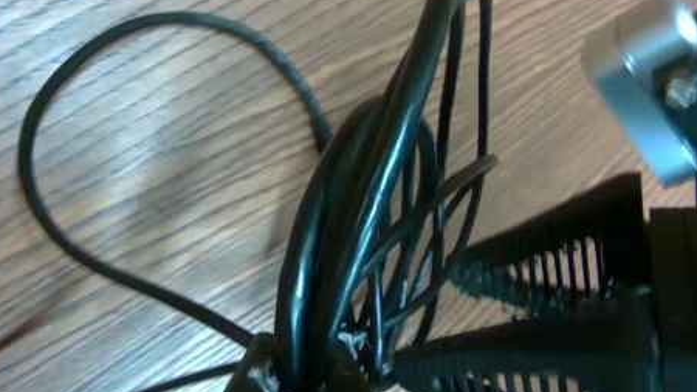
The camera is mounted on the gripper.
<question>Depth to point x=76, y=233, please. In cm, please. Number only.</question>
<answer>20.9</answer>
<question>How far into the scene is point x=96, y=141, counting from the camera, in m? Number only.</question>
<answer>0.211</answer>
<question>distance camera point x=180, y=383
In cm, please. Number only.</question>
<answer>23.8</answer>
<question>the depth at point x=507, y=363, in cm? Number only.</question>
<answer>14.4</answer>
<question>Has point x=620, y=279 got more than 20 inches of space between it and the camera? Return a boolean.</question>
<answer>false</answer>
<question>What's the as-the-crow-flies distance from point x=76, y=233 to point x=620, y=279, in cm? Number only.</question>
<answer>21.6</answer>
